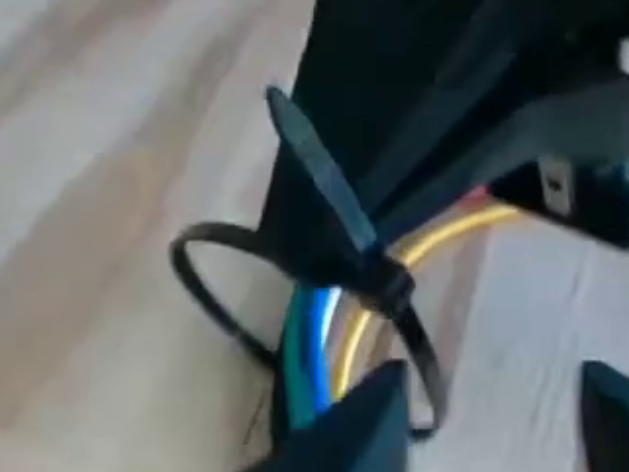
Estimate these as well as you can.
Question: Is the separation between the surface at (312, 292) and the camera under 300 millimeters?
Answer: yes

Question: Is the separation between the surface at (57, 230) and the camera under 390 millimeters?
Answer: yes

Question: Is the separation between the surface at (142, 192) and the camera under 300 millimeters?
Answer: yes

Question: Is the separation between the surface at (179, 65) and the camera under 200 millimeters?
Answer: no

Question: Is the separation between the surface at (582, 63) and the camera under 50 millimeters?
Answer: no

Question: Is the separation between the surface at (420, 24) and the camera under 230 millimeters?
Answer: yes

